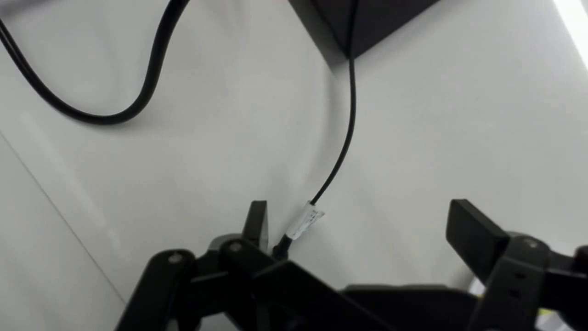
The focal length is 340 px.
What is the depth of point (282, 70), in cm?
26.9
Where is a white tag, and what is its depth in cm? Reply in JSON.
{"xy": [311, 215], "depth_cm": 28.8}
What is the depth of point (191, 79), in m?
0.280
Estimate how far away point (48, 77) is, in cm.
29.6
